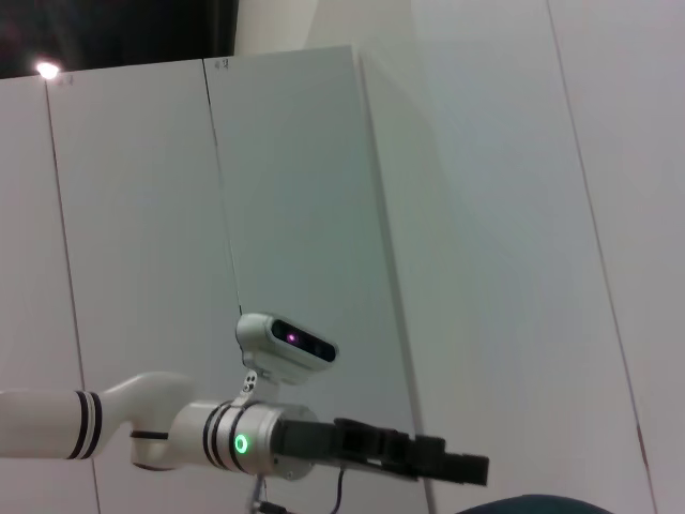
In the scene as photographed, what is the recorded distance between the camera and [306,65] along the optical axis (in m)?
1.55

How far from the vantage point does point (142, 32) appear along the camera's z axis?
3703 mm

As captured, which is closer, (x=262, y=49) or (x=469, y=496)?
(x=469, y=496)

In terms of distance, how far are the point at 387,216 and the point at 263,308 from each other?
1.186 ft

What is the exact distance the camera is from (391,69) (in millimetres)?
1356

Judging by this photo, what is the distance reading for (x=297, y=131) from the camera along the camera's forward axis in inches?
60.68

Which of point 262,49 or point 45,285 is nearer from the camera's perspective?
point 45,285

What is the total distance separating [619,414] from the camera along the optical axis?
77.5 centimetres

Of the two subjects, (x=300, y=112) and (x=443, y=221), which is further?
(x=300, y=112)

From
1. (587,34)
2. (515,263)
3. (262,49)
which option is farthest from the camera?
(262,49)

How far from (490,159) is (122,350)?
94.3cm

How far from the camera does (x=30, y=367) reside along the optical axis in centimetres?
143.7

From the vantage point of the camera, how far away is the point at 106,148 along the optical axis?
1.48 m

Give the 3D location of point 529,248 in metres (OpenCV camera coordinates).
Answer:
(0.250, -0.015, 0.905)

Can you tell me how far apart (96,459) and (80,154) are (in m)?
0.68

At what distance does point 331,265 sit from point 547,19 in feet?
2.78

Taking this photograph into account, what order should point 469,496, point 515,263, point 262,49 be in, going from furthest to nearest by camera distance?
1. point 262,49
2. point 469,496
3. point 515,263

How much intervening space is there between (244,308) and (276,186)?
0.972 ft

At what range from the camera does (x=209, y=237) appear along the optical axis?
4.926ft

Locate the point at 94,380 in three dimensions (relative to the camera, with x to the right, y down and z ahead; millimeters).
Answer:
(-567, 269, 1453)

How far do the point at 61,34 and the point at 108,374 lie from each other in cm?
303.7

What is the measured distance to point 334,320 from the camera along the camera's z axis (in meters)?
1.52

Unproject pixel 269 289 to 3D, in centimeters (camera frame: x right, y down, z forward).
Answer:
(-18.8, 7.0, 151.0)
